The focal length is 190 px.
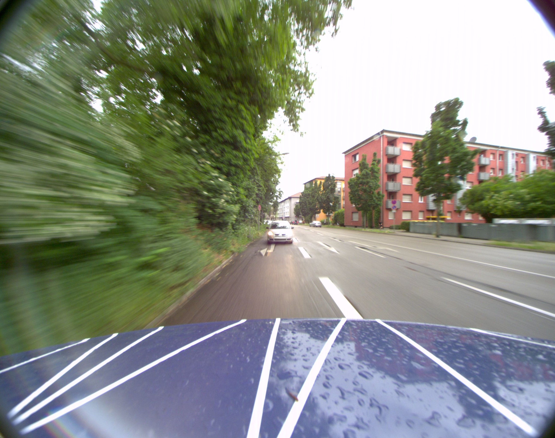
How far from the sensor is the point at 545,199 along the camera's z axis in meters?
18.1

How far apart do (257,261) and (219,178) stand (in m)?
3.76

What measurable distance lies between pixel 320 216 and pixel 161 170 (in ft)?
201

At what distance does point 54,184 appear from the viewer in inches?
72.7

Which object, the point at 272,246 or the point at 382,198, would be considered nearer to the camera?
the point at 272,246

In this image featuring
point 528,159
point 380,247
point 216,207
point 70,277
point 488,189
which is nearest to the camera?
point 70,277

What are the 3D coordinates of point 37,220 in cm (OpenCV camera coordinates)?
(-211, -1, 170)

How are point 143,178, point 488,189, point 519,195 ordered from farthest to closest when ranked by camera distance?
point 488,189 → point 519,195 → point 143,178

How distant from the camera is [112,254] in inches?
108

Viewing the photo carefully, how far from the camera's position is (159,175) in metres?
5.33

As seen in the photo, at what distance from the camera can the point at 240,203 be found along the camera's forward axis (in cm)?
979

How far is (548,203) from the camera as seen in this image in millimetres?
17966

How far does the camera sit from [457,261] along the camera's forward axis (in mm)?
8076

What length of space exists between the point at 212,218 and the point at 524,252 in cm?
1615

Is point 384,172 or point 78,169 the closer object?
point 78,169

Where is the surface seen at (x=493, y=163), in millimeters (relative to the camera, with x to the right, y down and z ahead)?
(39915, -10608, 36127)

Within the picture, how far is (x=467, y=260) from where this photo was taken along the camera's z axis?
8.12 meters

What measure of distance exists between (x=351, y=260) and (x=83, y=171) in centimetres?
845

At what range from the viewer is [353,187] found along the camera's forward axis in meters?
28.0

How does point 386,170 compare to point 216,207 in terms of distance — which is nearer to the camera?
point 216,207

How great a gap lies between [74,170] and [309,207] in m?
51.8

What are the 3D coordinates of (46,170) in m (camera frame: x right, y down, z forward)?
(-2.30, -0.50, 1.94)

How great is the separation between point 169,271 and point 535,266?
38.9 ft
